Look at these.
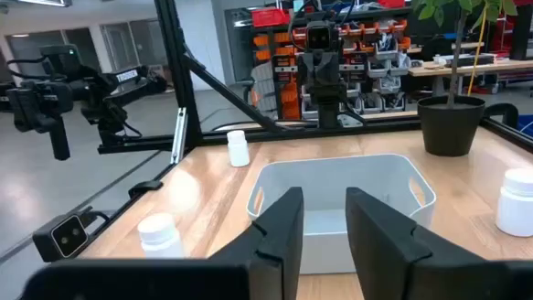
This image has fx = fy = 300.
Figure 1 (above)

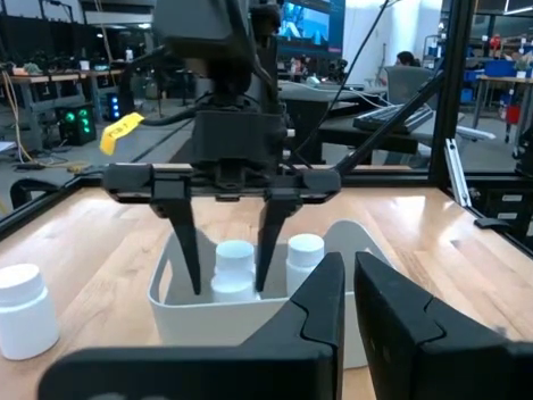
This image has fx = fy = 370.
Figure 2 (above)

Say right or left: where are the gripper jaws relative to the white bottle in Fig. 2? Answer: right
